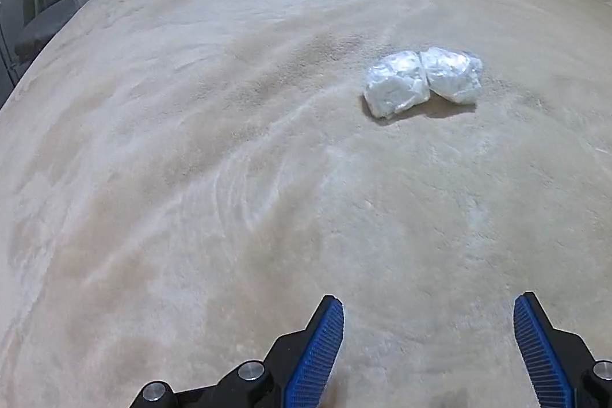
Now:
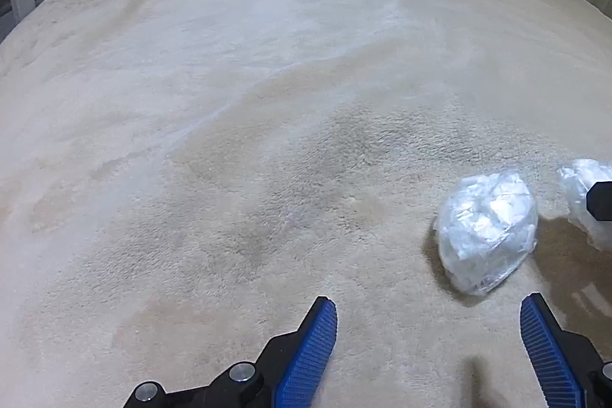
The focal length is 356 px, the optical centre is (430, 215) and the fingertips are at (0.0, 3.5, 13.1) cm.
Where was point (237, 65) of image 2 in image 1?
[265, 20]
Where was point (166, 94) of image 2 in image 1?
[220, 33]
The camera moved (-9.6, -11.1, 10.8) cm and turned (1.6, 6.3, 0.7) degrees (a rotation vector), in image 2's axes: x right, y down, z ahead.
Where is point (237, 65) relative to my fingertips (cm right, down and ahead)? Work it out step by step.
Match in image 1: (265, 20)
Lens distortion: too large to triangulate
Depth by eye ≈ 21.8 cm
Right of the camera ≈ -14.3 cm
Down from the camera ≈ -11.0 cm
Offset = (right, down, depth) - fingertips = (-14.3, -11.0, 21.8) - (0.0, 3.5, 13.1) = (-14.3, -14.5, 8.7) cm
Would the fingertips close on that exact spot? no
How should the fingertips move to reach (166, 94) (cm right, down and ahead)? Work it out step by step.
Match in image 1: (220, 33)
Lens distortion: too large to triangulate
Depth by eye ≈ 18.3 cm
Right of the camera ≈ -18.1 cm
Down from the camera ≈ -8.3 cm
Offset = (right, down, depth) - fingertips = (-18.1, -8.3, 18.3) - (0.0, 3.5, 13.1) = (-18.1, -11.8, 5.2) cm
Would the fingertips close on that exact spot? no
